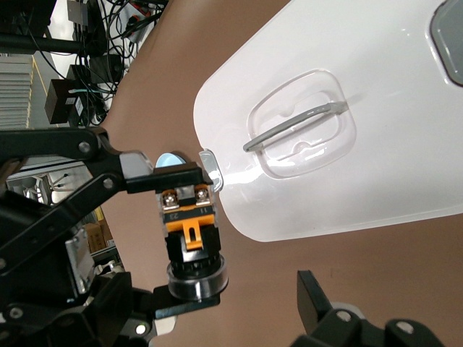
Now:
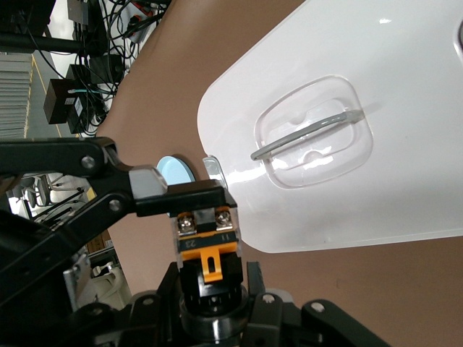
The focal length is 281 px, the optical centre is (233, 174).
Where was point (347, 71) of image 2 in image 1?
[331, 65]
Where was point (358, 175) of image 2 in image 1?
[343, 163]
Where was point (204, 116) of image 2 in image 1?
[200, 111]
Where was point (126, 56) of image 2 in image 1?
[126, 56]
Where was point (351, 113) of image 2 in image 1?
[335, 104]
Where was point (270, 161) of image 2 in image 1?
[262, 153]
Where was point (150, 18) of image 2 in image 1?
[148, 18]
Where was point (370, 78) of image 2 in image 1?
[352, 71]
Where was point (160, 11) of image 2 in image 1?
[157, 11]
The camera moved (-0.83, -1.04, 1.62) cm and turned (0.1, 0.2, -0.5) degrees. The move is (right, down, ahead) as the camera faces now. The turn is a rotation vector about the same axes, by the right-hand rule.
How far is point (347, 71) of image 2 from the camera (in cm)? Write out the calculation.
In image 1: (331, 65)
Lens distortion: small
Without the rotation = (331, 65) rotated by (-0.1, -0.2, 0.5) degrees = (331, 67)
Disparity in x = 331 - 347 = -16 px
Pixels from centre = 331 - 233 = 98 px
Depth = (focal length * move right - pixels from centre * move ahead) / disparity = (281 * (-0.83) - 98 * 1.62) / (-16) = (-233.23 - 158.76) / (-16) = -391.99 / (-16) = 24.5 cm
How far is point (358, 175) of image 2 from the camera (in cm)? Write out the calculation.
In image 1: (343, 163)
Lens distortion: small
Without the rotation = (343, 163) rotated by (-0.1, -0.2, 0.5) degrees = (342, 164)
Disparity in x = 342 - 358 = -16 px
Pixels from centre = 342 - 233 = 109 px
Depth = (focal length * move right - pixels from centre * move ahead) / disparity = (281 * (-0.83) - 109 * 1.62) / (-16) = (-233.23 - 176.58) / (-16) = -409.81 / (-16) = 25.6 cm
